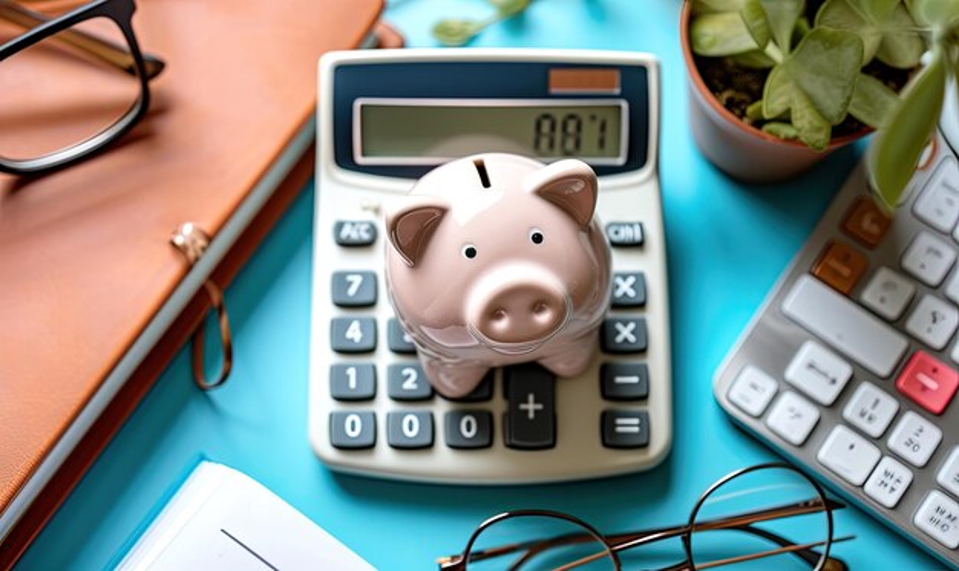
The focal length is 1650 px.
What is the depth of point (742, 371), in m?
0.585
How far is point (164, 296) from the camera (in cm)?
57.5
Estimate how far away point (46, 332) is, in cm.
57.0
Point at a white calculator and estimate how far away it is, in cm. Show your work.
Pixel: (353, 242)
Endpoints: (478, 49), (490, 481)
Apparent span = √((490 - 478)² + (481 - 49)²) = 432 px
Real span ≈ 15.3 cm
Depth = focal length × real span / apparent span = 1650 × 15.3 / 432 = 58.4 cm
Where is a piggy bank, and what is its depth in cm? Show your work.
Pixel: (500, 267)
Endpoints: (445, 395), (543, 166)
Apparent span = √((543 - 445)² + (395 - 166)²) = 249 px
Real span ≈ 7.5 cm
Depth = focal length × real span / apparent span = 1650 × 7.5 / 249 = 49.7 cm
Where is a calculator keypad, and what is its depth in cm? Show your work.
Pixel: (517, 380)
Endpoints: (330, 368), (648, 374)
Apparent span = √((648 - 330)² + (374 - 368)²) = 318 px
Real span ≈ 11.1 cm
Depth = focal length × real span / apparent span = 1650 × 11.1 / 318 = 57.6 cm
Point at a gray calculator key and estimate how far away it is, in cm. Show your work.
Pixel: (529, 407)
Endpoints: (527, 365), (532, 449)
Apparent span = √((532 - 527)² + (449 - 365)²) = 84 px
Real span ≈ 2.9 cm
Depth = focal length × real span / apparent span = 1650 × 2.9 / 84 = 57.0 cm
